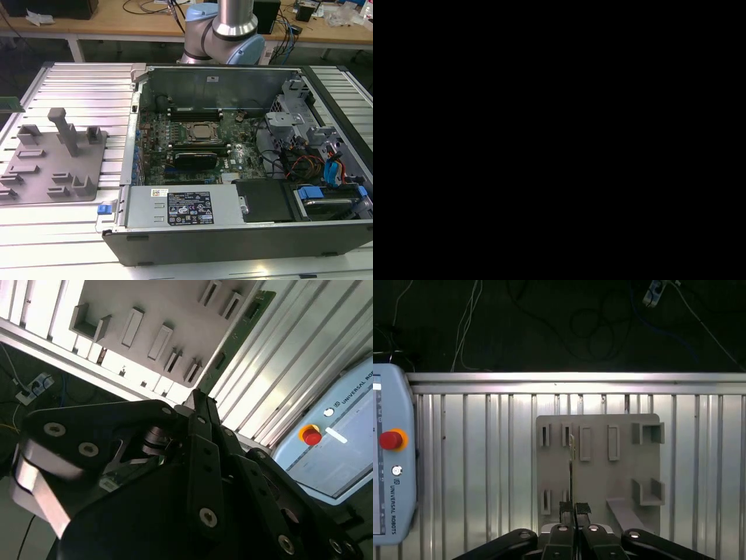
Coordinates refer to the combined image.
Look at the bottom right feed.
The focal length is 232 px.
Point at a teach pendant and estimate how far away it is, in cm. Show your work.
Location: (390, 455)
Endpoints: (394, 364), (394, 544)
Size in pixels = 544 - 364 = 180 px
True size ~ 29.3 cm
Depth = focal length * true size / size in pixels = 232 * 29.3 / 180 = 37.8 cm
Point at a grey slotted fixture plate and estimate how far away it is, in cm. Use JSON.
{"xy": [597, 473], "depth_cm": 38.8}
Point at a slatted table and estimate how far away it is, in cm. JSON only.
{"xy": [478, 455], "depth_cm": 40.0}
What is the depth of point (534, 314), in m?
1.216
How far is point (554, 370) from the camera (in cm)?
121.5
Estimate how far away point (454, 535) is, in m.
0.404
